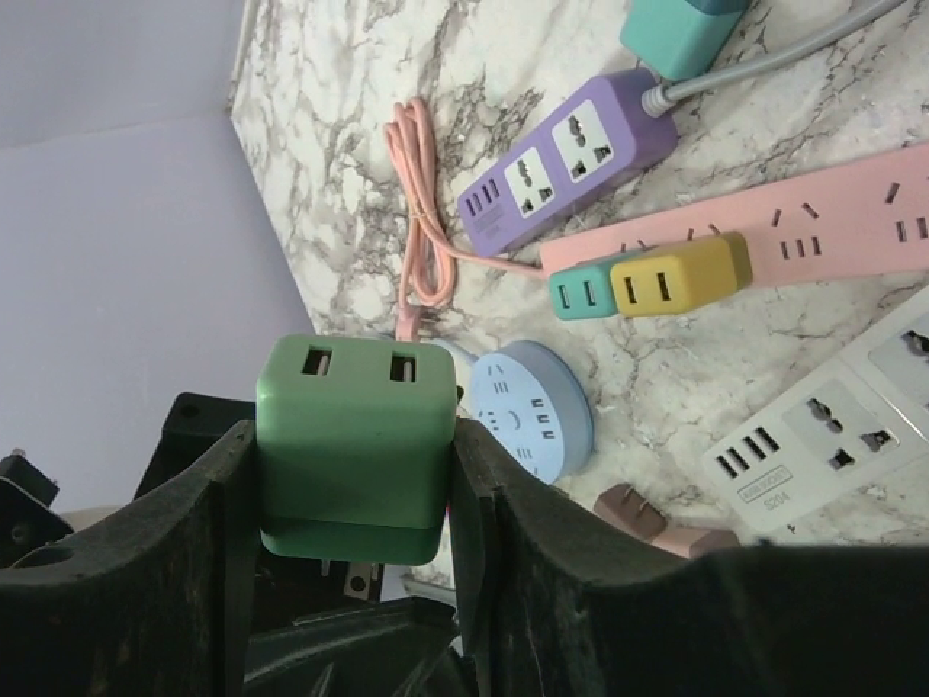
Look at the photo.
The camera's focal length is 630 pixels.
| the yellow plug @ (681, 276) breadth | 1.1 inches |
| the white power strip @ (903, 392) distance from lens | 9.4 inches |
